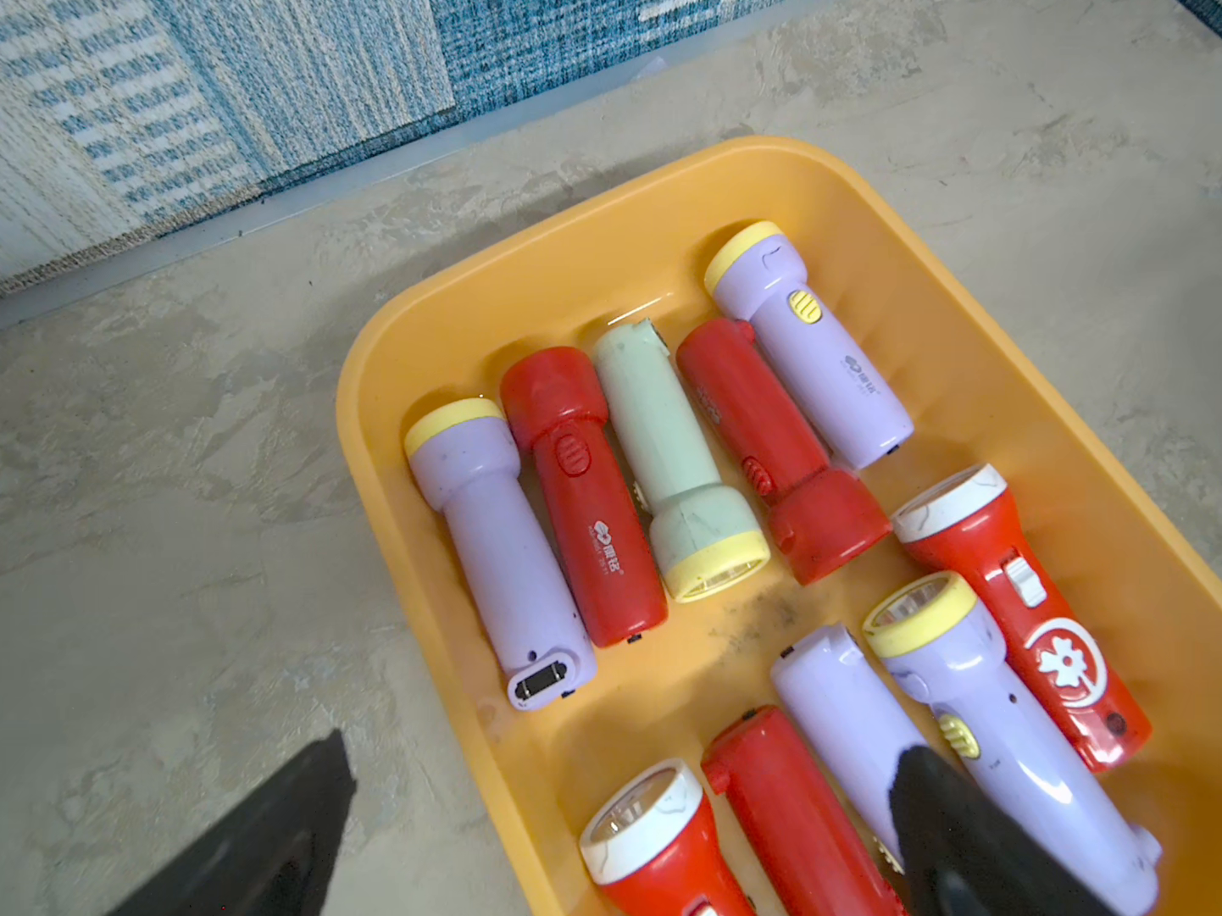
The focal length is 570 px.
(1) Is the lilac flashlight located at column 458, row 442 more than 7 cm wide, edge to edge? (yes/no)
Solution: no
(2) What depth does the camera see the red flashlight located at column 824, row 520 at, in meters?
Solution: 0.233
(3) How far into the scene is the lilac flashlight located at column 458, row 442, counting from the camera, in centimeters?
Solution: 23.5
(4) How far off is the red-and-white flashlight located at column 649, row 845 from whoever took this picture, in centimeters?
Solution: 18.9
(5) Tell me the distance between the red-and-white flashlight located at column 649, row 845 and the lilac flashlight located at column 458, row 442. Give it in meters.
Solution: 0.155
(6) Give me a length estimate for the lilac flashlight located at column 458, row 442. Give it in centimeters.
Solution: 11.9
